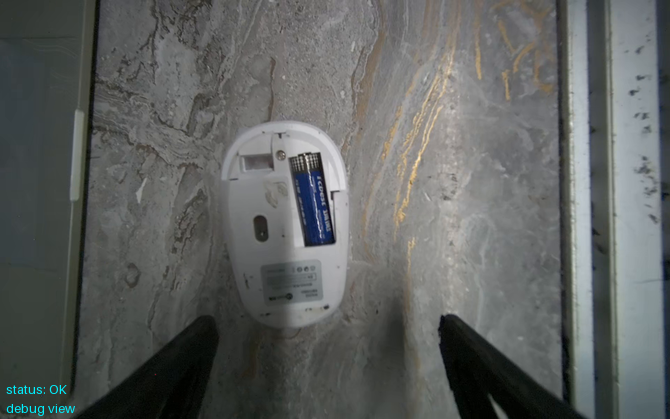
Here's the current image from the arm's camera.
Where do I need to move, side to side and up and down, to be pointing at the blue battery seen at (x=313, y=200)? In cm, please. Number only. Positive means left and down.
+1, -4
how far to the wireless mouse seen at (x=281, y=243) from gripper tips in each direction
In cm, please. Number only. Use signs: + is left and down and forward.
+2, -2, +3
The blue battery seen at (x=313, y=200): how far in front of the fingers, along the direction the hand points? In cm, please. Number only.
3
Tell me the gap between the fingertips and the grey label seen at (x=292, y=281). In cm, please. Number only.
3
